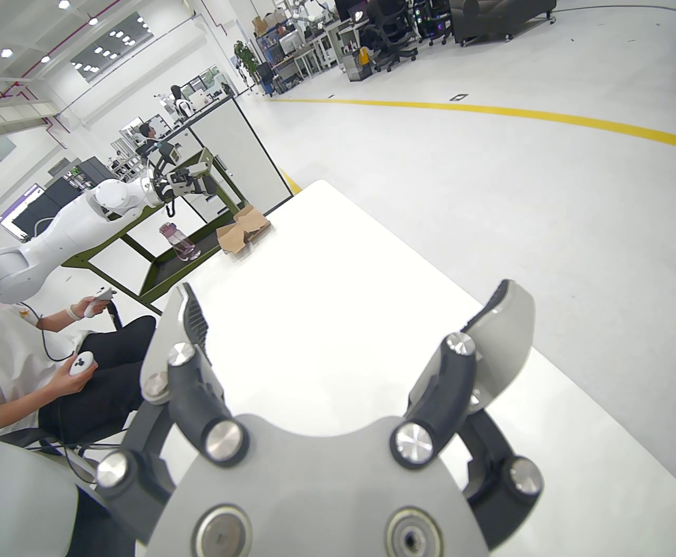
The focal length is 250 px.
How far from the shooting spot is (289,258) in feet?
1.865

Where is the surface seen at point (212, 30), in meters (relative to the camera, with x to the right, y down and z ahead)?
(-2.349, -4.233, 4.360)

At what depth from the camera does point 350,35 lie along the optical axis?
10.486 ft

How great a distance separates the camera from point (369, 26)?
2.954 meters

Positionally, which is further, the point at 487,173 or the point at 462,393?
the point at 487,173

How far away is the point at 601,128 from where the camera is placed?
121.9 cm

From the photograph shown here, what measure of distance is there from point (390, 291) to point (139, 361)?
831 millimetres

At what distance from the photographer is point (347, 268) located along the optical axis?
0.470 m

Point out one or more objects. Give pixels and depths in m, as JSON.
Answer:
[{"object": "carton", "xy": [244, 229], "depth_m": 0.672}, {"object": "pink bottle", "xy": [179, 242], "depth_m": 1.089}]

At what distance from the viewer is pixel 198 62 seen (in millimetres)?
4510

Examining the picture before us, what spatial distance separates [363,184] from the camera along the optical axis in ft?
6.071

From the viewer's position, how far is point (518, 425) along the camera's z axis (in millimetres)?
225

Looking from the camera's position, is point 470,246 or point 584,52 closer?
point 470,246

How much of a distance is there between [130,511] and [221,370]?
459 mm

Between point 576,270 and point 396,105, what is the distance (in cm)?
234.1

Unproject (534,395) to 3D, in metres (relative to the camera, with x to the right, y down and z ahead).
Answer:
(0.194, 0.134, 0.234)

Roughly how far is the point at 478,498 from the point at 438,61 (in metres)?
3.915

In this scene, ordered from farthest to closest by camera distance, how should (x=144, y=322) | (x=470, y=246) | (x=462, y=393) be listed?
(x=470, y=246)
(x=144, y=322)
(x=462, y=393)
